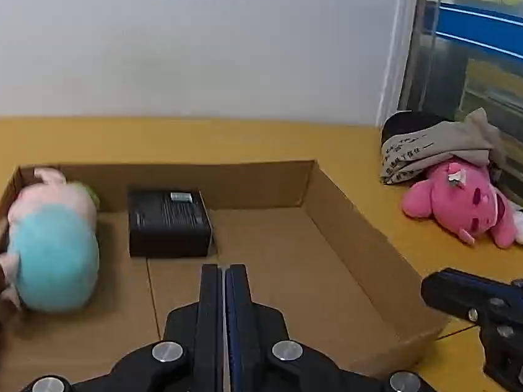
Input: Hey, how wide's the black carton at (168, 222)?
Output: ~3.9 in
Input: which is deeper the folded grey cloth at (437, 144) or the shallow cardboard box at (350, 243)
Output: the folded grey cloth
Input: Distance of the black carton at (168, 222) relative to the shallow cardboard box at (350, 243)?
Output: ~9.3 in
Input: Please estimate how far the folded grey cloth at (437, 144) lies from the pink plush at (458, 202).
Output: ~6.9 in
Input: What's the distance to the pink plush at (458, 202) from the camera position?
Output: ~21.4 in
